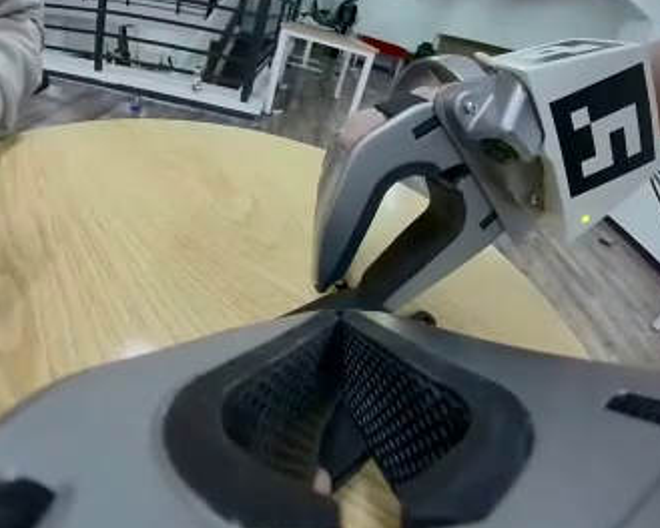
Operator: how far away is the spot at pixel x=350, y=201 from the spot at pixel x=247, y=193
Report lengths in mm. Return JSON.
Robot: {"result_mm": 151}
Operator: Determine whether the spot at pixel x=247, y=193 is positioned at a distance of less than 200 millimetres from the camera. Return JSON.
Robot: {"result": false}
Operator: Say whether the spot at pixel x=147, y=211 is located less than 100 millimetres from the camera that shot this. Return JSON.
Robot: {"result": false}
Operator: Measure how far the spot at pixel x=147, y=211 and the spot at pixel x=285, y=225 are from each other. Report lengths in mm. Return JSON.
Robot: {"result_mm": 112}
Operator: How far away does the spot at pixel x=247, y=59 sit from the point where this was shot? Report lengths in mm. Return JSON.
Robot: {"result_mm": 1827}
Operator: How much farther from the viewer is the spot at pixel x=87, y=91 than the spot at pixel x=285, y=225? Report lengths in mm. Return JSON.
Robot: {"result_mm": 1395}
Operator: please estimate depth for the spot at pixel x=350, y=201
Report lengths in mm. Return JSON.
Robot: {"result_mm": 149}
Operator: Say how far the spot at pixel x=87, y=91 is from the spot at pixel x=247, y=59. Report lengths in mm. Return JSON.
Robot: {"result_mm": 1272}
